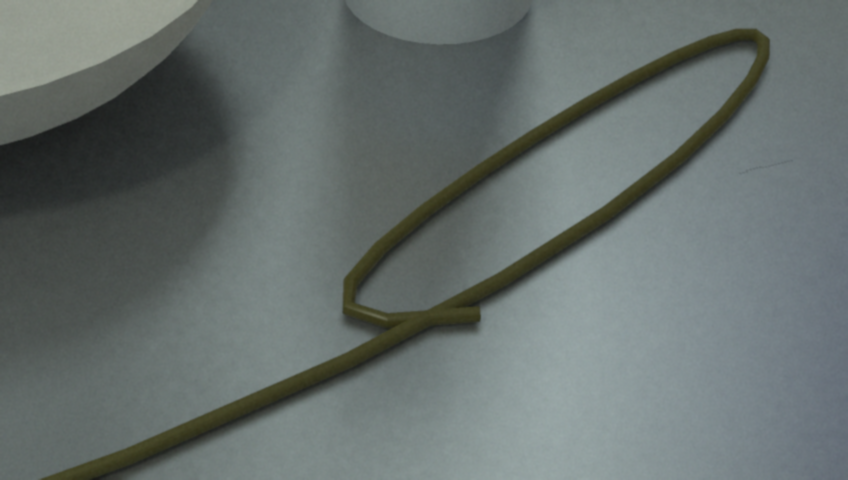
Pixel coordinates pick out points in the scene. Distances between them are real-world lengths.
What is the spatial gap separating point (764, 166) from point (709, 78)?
1.65 inches

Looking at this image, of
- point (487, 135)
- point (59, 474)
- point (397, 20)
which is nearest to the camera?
point (59, 474)

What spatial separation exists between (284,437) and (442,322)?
2.01 inches

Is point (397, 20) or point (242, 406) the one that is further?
point (397, 20)

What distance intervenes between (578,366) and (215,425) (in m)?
0.087

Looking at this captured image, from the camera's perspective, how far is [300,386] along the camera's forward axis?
36.5 cm

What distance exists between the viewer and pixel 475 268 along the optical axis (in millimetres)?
400

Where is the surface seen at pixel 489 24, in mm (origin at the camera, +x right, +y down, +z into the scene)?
(20, -65, 474)

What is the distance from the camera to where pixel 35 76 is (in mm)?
449

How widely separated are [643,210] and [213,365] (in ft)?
0.406

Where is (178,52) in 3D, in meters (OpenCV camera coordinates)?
(-0.073, -0.056, 0.467)

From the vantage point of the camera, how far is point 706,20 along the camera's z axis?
487 millimetres

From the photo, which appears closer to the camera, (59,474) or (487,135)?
(59,474)

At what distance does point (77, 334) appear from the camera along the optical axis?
379 mm

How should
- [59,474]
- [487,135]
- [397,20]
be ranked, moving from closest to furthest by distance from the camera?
[59,474], [487,135], [397,20]

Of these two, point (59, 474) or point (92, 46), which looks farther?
point (92, 46)

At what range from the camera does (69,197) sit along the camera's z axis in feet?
1.365

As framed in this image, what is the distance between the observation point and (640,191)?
1.379ft

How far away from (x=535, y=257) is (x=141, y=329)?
100mm

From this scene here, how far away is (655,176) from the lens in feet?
1.392

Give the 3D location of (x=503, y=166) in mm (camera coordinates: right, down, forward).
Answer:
(22, -20, 431)

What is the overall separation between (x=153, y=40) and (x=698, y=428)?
165mm

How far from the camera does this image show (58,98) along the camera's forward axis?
0.385m
